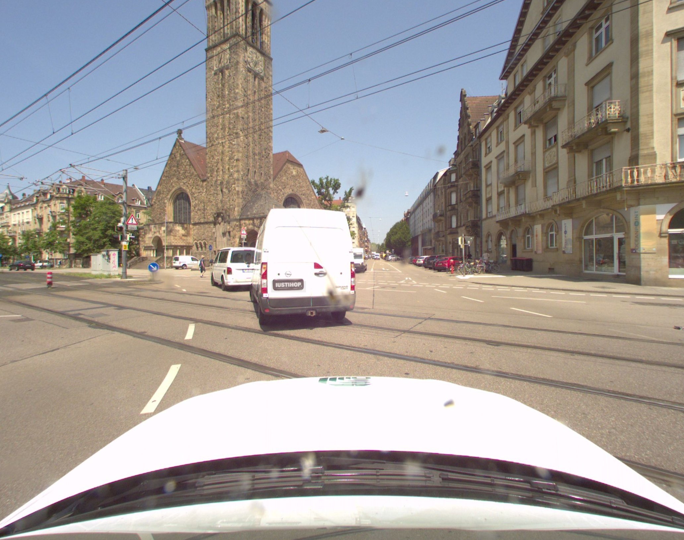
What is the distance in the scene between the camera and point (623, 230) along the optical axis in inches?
659

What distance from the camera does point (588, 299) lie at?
1180 centimetres

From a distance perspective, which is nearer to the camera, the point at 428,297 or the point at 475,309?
the point at 475,309

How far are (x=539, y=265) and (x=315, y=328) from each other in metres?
24.3

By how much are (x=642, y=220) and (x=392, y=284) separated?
12.2 metres

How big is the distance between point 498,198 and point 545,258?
439 inches

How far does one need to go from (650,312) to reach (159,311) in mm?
13647

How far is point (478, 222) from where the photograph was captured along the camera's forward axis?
39.0 metres

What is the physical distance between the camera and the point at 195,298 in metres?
12.0

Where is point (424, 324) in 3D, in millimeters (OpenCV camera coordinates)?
(1786, 1152, 7059)

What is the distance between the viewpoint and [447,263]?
31590 mm

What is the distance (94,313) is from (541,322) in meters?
11.4

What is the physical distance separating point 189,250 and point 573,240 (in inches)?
1900

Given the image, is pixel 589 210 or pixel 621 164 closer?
pixel 621 164

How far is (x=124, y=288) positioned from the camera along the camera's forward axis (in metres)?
16.0

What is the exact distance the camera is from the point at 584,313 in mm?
8544

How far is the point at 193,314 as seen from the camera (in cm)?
861

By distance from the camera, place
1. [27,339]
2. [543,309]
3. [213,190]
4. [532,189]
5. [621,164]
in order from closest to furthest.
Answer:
1. [27,339]
2. [543,309]
3. [621,164]
4. [532,189]
5. [213,190]

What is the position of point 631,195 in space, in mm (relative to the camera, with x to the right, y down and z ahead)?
(13726, -3513, 15246)

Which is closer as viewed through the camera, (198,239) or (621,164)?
(621,164)

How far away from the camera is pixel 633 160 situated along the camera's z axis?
15.5 m

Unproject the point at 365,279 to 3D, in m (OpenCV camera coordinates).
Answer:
(1.61, 0.59, 22.07)

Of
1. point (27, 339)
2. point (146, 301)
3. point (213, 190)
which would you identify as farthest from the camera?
point (213, 190)
